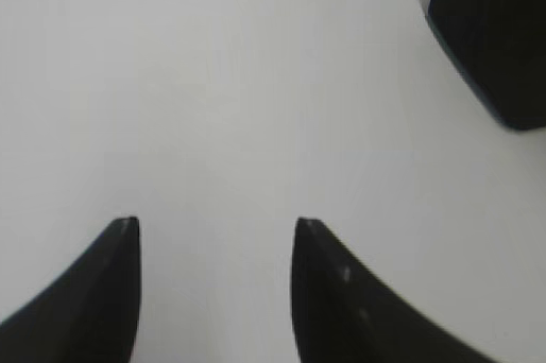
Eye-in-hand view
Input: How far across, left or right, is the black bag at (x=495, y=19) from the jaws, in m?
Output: To line the gripper up with the black bag at (x=495, y=19), it needs to move 0.196 m to the right.
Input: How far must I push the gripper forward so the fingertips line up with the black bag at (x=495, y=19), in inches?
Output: Measured along the approach axis, the fingertips are short of the black bag at (x=495, y=19) by 10.5 in.
